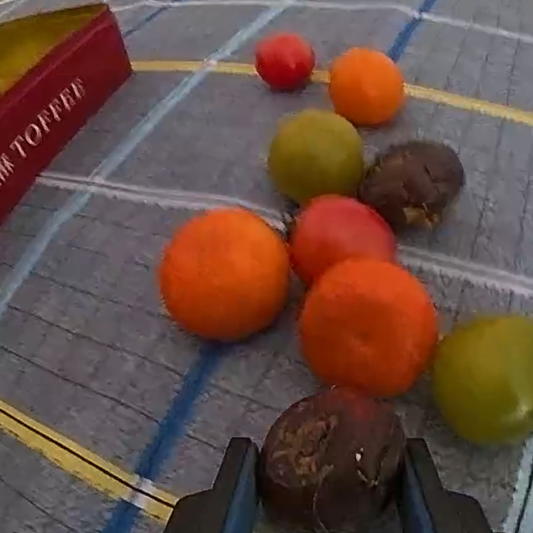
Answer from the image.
To get the red fruit @ column 336, row 228 sliding toward the green fruit @ column 499, row 368, which side of it do I hit, left or right, camera view?
left

With x set to the green fruit @ column 499, row 368's center column, would img[:, x:] contain the dark brown fruit @ column 331, row 457's center?
no

Cropping in from just one edge, from which edge, bottom or top, would the green fruit @ column 499, row 368 survive longer than the dark brown fruit @ column 331, row 457?
bottom

If they were matching objects, which would take up fewer pixels in this wrist-camera shot, the red fruit @ column 336, row 228 or the dark brown fruit @ column 331, row 457?
the red fruit

Suppose a depth-based mist overlay is applied to the picture. Which of the dark brown fruit @ column 331, row 457 or the red fruit @ column 336, row 228 would be hidden less by the mist?
the dark brown fruit

